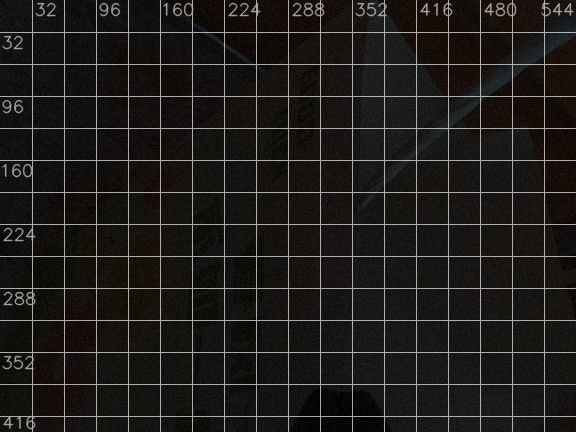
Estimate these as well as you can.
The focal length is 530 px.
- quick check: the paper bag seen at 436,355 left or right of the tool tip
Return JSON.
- {"estimate": "right"}
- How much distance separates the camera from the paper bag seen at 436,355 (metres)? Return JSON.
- {"estimate_m": 0.23}
